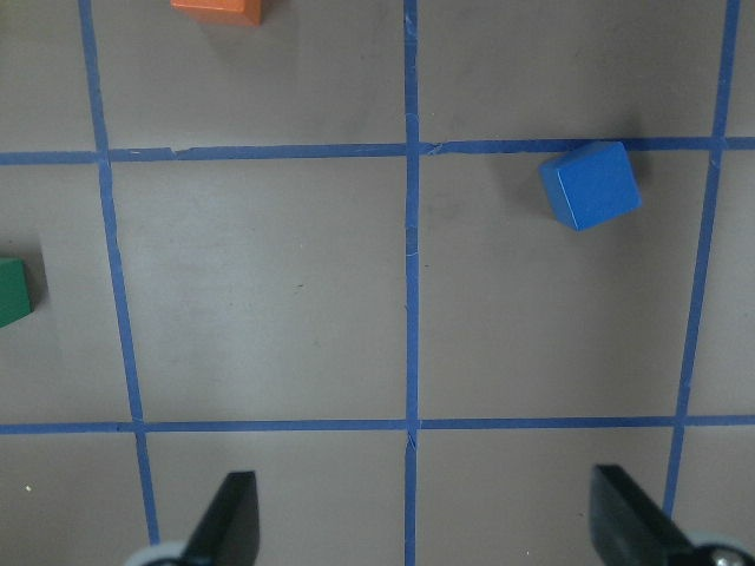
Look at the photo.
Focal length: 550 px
[request] Is the gripper going to be short of the blue block even after moving 500 mm in the direction it points?
[reply] Nope.
[request] Is the gripper going to be short of the green cube even after moving 500 mm in the direction it points?
[reply] Nope.
[request] Give me the side offset to the blue block, measured from the fingertips. No need to be exact.
[reply] Right: 136 mm.
[request] Right or left: which way to slide the gripper toward the green cube?
[reply] Left.
